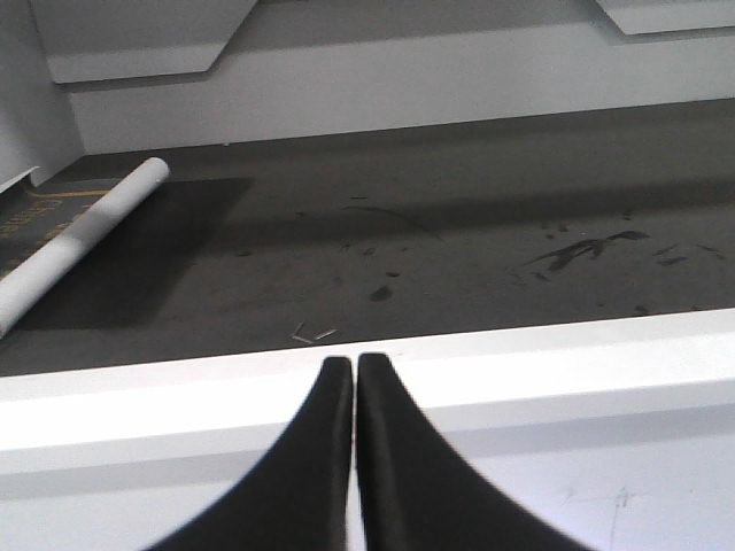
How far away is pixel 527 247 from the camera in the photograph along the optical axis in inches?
21.01

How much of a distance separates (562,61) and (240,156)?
593mm

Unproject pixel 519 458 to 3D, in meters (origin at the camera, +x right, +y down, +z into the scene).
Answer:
(0.103, 0.130, 0.353)

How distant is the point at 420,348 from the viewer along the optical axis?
35.9 centimetres

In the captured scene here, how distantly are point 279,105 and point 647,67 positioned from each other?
667 mm

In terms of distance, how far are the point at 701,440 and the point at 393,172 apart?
1.704 ft

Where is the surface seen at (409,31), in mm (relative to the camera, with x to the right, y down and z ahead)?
(93, -378, 971)

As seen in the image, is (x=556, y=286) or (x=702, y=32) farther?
(x=702, y=32)

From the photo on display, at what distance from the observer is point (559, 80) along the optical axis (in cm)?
102.4

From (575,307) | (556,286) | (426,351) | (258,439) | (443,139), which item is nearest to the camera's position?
(258,439)

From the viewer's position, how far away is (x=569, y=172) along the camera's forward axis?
726mm

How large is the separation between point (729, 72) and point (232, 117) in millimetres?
914

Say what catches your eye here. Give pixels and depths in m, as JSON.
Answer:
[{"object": "white cylindrical tube", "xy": [80, 237], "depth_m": 0.561}]

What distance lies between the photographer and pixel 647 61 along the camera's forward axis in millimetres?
1016

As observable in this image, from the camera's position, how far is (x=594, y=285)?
456 mm

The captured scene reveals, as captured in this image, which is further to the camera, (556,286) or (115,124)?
(115,124)

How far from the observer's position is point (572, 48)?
3.277ft

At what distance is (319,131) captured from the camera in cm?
104.2
